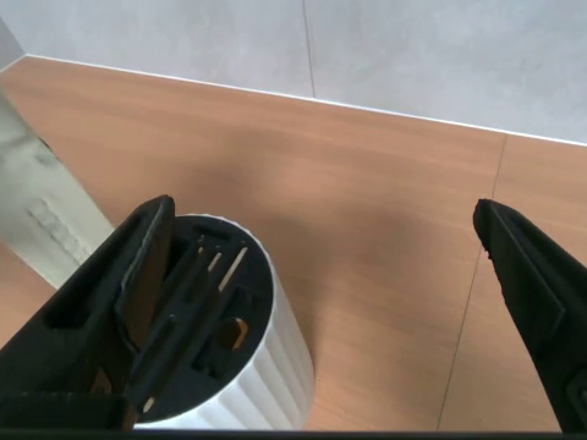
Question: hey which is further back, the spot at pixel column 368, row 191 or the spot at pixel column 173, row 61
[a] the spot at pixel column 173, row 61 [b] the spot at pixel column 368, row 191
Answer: a

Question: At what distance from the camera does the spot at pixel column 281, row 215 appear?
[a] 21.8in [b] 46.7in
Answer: a

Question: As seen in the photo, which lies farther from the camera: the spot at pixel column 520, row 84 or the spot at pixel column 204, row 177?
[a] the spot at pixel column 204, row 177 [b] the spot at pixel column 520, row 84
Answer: a

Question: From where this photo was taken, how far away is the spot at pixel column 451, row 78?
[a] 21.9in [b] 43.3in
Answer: a

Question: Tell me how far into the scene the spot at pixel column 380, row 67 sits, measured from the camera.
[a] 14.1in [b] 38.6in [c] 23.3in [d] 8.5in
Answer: c

